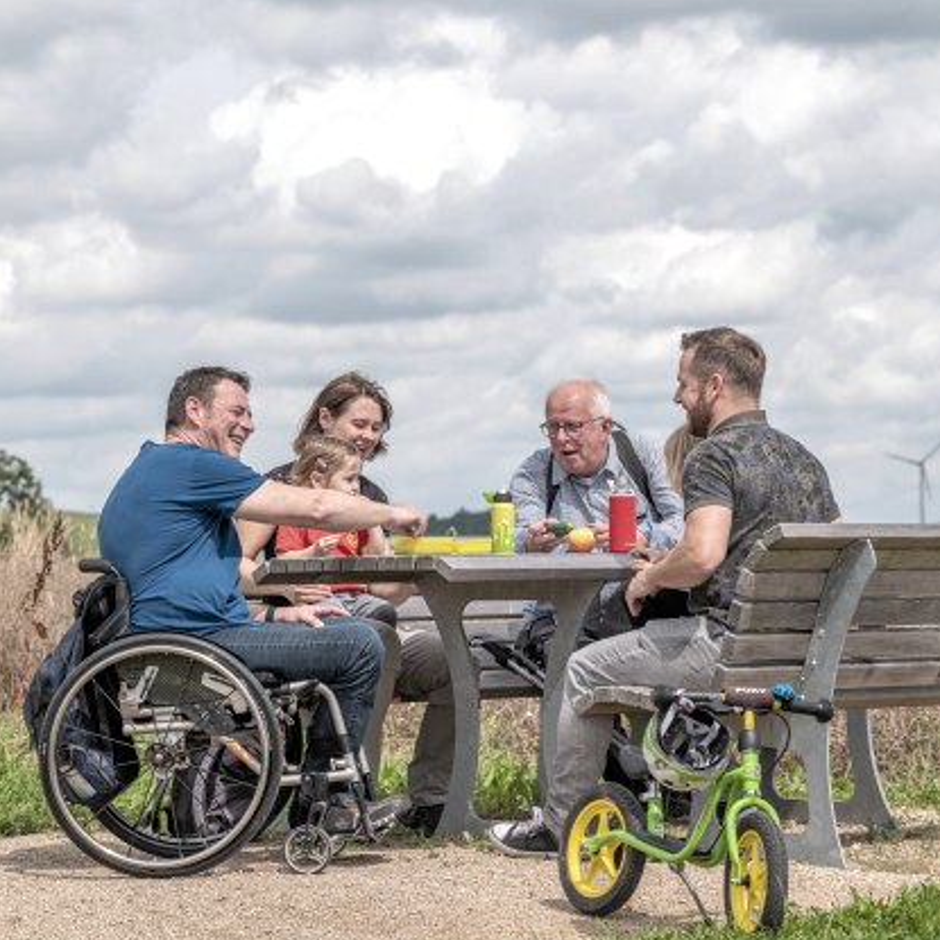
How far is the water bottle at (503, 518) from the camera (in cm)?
925.0
